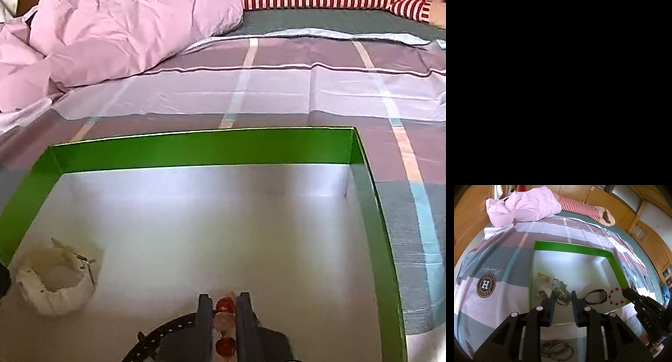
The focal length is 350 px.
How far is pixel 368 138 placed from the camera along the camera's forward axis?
1.180ft

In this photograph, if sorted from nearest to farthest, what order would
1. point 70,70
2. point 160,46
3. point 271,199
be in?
1. point 271,199
2. point 70,70
3. point 160,46

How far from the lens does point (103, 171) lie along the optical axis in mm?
311

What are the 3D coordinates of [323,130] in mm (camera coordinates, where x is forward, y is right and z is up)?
(256, 76, 40)

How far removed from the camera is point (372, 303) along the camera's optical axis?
0.189 m

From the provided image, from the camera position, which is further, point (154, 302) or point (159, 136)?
point (159, 136)

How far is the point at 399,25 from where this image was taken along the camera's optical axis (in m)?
0.706

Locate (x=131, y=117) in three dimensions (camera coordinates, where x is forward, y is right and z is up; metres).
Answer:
(0.472, -0.128, 0.091)

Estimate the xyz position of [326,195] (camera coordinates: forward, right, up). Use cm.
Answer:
(29.5, 9.1, -1.2)

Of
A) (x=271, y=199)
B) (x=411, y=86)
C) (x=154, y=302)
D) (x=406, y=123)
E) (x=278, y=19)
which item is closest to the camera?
(x=154, y=302)

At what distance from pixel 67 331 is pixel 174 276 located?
9.6 cm

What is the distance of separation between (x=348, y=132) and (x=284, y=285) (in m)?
0.125

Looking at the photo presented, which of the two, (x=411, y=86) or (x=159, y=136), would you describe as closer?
(x=159, y=136)

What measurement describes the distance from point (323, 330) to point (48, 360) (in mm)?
199

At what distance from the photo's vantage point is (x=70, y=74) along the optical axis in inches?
20.22

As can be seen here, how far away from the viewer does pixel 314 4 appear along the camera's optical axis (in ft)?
2.768

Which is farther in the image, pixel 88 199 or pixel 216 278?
pixel 88 199

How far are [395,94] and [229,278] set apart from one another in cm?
35.8

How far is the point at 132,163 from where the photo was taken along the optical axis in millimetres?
302

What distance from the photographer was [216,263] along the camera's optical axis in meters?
0.260

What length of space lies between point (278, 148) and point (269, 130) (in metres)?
0.018

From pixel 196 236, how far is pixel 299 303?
102mm

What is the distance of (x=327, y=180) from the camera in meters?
0.285
